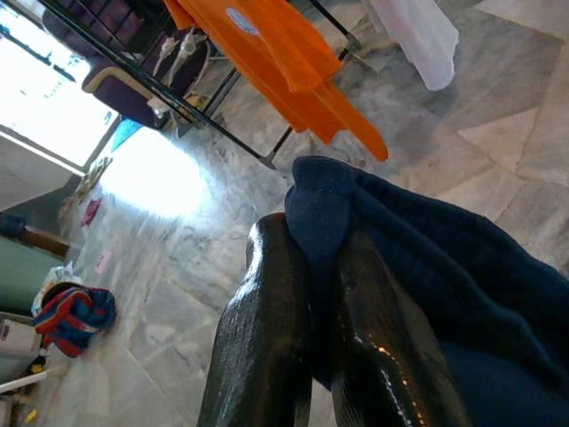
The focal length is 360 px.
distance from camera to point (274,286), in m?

That's 0.065 m.

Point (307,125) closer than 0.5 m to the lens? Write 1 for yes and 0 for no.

0

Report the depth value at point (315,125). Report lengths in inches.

I'd estimate 39.1 in.

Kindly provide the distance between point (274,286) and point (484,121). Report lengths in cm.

roughly 97.2 cm

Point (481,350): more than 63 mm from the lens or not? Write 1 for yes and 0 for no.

1

